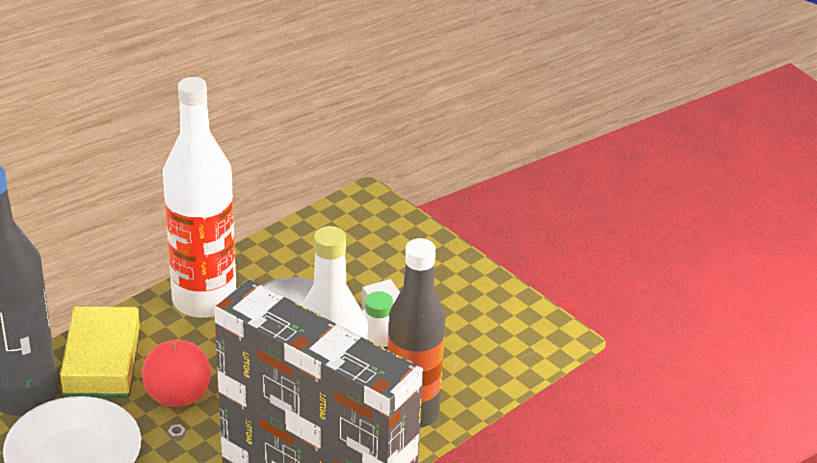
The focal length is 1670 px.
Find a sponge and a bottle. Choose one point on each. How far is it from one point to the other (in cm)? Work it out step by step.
Sponge: at (100, 352), depth ≈ 184.1 cm
Bottle: at (420, 325), depth ≈ 172.6 cm
Difference in the image plane ≈ 35.5 cm
Depth difference = 184.1 − 172.6 = 11.5 cm
Distance = √(difference in the image plane² + depth difference²) = √(35.5² + 11.5²) = 37.3 cm
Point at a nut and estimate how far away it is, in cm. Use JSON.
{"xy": [178, 435], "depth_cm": 178.6}
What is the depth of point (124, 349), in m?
1.846
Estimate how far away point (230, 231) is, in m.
1.895
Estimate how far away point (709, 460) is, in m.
1.797
